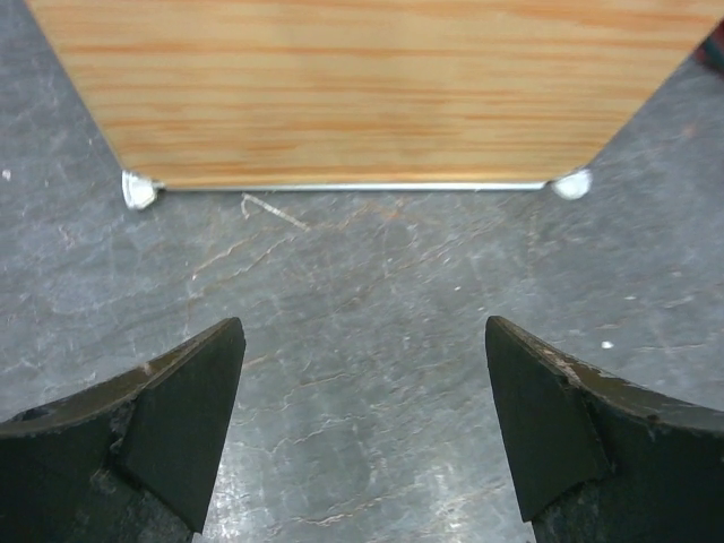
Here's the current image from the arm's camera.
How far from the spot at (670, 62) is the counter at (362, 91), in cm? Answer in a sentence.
The distance of the counter at (362, 91) from the spot at (670, 62) is about 21 cm.
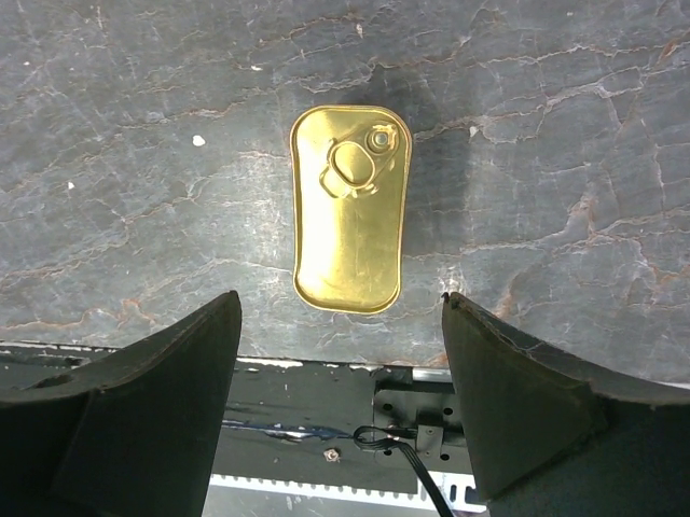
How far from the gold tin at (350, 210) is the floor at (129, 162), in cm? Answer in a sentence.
The distance of the floor at (129, 162) from the gold tin at (350, 210) is about 16 cm.
